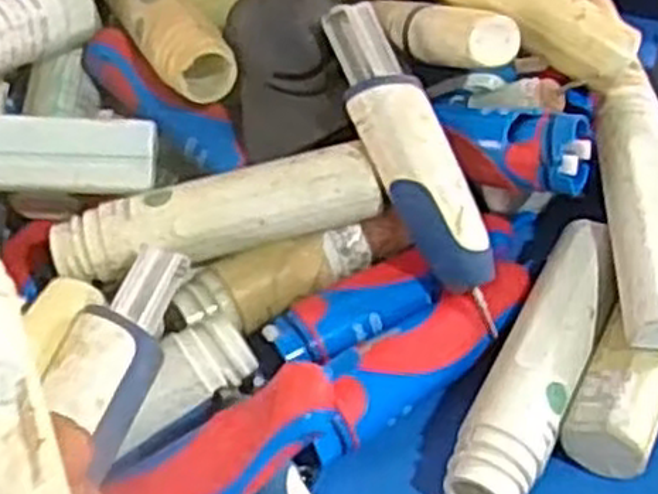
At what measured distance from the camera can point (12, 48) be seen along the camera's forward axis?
1.499ft

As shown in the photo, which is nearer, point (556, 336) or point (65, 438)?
point (65, 438)

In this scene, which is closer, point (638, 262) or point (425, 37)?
point (638, 262)

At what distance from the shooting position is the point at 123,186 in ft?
1.440

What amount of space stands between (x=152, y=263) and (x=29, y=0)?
0.486ft

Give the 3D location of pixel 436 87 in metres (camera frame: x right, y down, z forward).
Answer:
(0.053, -0.079, 0.486)

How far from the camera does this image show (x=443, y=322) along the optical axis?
42.4cm

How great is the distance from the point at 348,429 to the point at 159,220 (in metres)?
0.120

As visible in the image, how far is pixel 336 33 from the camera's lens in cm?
43.5

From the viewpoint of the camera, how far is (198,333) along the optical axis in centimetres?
41.0

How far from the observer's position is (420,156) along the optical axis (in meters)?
0.418

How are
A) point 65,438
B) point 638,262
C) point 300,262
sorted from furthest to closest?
point 300,262, point 638,262, point 65,438

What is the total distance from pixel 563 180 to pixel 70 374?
8.41 inches

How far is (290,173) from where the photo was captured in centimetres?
43.1

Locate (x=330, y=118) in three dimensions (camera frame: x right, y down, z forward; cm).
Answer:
(0.1, -5.8, 45.0)

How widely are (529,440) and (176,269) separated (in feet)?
0.510

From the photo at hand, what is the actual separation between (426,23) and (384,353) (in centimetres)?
15.0

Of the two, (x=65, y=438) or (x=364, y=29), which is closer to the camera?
(x=65, y=438)

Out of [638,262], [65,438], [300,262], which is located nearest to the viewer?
[65,438]

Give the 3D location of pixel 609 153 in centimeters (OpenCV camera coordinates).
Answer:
(12.8, -4.2, 44.8)

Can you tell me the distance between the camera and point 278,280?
0.440 meters

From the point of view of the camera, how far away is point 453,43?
0.430 meters

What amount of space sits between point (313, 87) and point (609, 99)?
14.1cm
